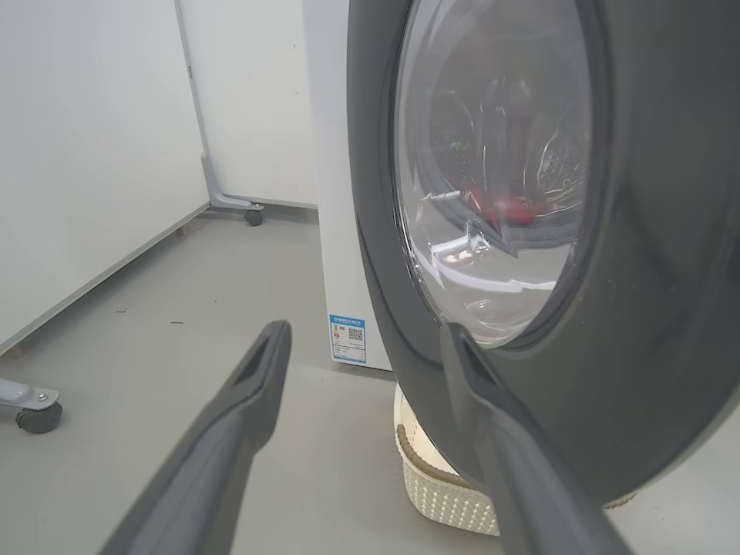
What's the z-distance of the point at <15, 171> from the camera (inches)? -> About 25.0 inches from the camera.
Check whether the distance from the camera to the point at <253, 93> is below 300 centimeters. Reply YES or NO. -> YES
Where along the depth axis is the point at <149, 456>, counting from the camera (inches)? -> Roughly 21.9 inches from the viewpoint.
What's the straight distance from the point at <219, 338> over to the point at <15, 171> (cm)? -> roughly 47.0 centimeters
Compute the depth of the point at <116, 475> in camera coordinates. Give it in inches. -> Estimated at 20.9 inches.
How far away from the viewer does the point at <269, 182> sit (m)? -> Its depth is about 1.157 meters.
